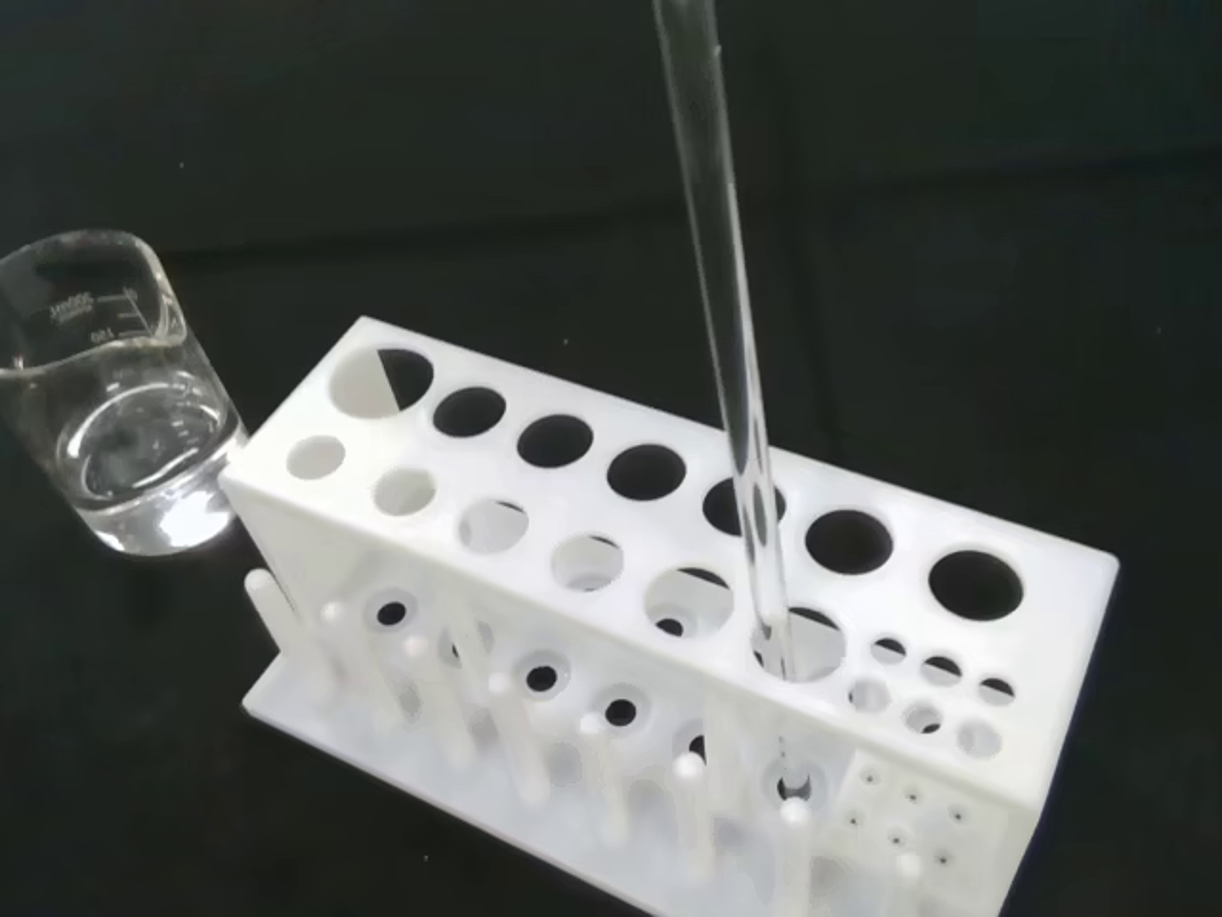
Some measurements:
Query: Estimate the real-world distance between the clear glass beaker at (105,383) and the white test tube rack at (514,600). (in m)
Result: 0.163 metres
